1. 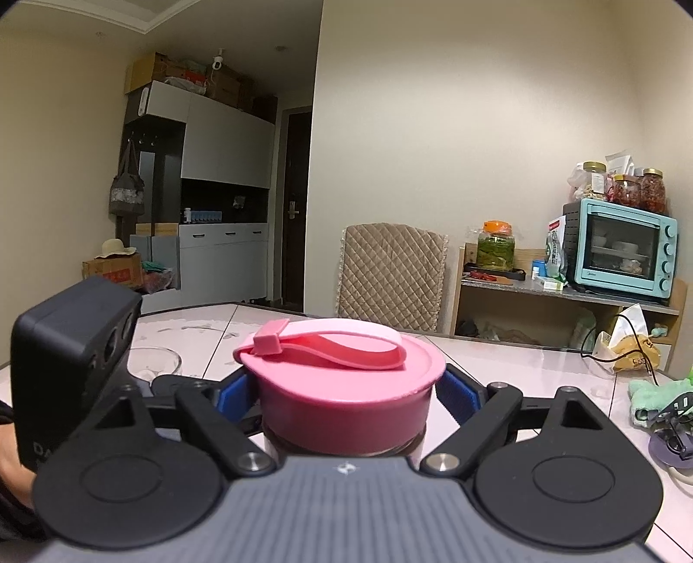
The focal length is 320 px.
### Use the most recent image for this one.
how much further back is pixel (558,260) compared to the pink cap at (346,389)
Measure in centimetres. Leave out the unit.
83.7

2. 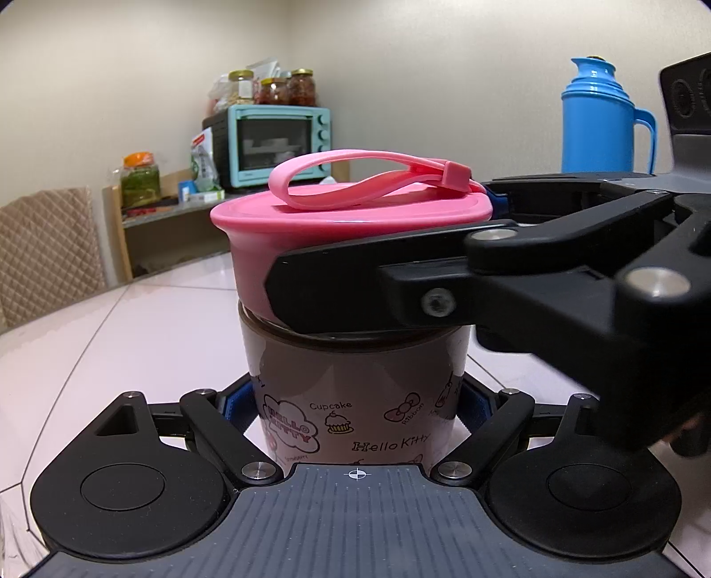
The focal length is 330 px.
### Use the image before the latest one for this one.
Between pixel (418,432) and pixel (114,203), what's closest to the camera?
pixel (418,432)

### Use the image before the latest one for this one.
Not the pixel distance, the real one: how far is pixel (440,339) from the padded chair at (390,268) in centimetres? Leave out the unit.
68.8

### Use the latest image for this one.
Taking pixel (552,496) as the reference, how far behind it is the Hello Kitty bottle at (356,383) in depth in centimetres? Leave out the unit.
3.2

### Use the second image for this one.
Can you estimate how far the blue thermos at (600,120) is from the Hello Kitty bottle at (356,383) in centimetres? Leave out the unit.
49.6

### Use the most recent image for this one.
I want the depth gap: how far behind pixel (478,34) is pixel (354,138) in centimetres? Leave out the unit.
42.2

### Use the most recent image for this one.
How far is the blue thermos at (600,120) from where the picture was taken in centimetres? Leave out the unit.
32.8

